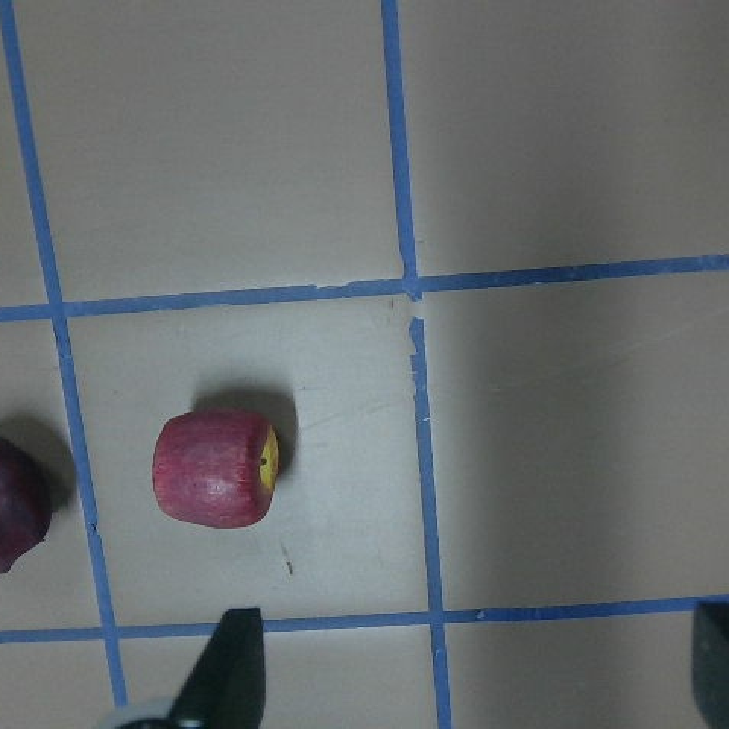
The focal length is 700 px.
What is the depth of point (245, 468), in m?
0.43
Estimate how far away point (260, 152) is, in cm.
44.9
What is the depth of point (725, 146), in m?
0.44
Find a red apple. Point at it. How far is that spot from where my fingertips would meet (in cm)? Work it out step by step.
Where the fingertips would meet: pixel (473, 619), depth ≈ 16.0 cm
Red apple: pixel (217, 456), depth ≈ 42.6 cm
Forward = object depth − fingertip depth = 42.6 − 16.0 = 26.6 cm
Right of the fingertips ≈ -13.4 cm
Down from the fingertips ≈ -0.4 cm
Total distance = √(forward² + right² + down²) = √(26.6² + (-13.4)² + (-0.4)²) = 29.8 cm
